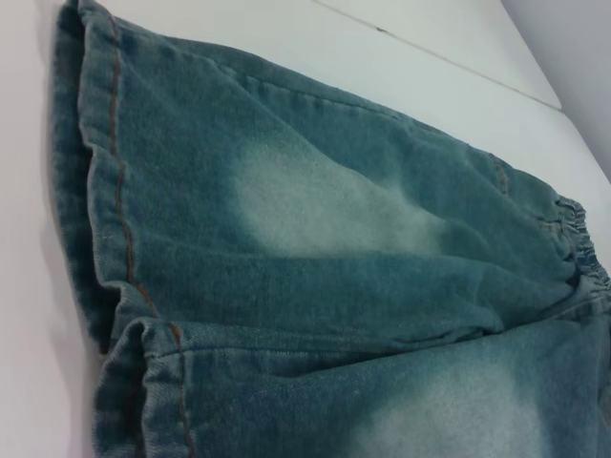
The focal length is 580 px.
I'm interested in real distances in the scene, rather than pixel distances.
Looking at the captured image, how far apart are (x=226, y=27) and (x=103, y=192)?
0.178 metres

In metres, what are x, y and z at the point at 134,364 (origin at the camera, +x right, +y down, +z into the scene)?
(-0.059, 0.047, 0.208)

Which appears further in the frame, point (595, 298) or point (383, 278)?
point (595, 298)

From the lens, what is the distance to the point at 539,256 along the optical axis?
505 mm

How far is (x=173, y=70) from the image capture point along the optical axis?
0.299 meters

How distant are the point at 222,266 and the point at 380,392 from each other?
3.76 inches

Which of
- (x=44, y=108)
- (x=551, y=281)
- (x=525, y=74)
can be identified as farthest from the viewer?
(x=525, y=74)

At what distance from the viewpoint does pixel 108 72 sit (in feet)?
0.877

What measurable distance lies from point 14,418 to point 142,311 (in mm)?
53

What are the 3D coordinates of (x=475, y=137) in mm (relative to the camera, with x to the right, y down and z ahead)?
(172, -92, 569)

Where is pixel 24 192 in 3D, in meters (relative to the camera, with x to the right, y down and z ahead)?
(-0.106, -0.015, 0.226)

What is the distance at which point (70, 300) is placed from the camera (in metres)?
0.217

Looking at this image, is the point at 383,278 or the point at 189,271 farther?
the point at 383,278

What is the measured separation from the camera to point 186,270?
0.242 meters

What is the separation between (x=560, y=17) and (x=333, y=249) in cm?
78.7

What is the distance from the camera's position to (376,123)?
0.423m

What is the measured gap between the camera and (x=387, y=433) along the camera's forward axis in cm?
27.7

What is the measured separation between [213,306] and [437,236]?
212 millimetres

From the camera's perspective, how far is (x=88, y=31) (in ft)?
0.872

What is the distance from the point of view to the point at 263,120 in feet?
1.095

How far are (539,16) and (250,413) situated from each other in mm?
920

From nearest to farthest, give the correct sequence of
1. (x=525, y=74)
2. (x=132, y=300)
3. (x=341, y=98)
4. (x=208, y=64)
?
(x=132, y=300) → (x=208, y=64) → (x=341, y=98) → (x=525, y=74)

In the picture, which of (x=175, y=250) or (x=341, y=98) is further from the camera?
(x=341, y=98)
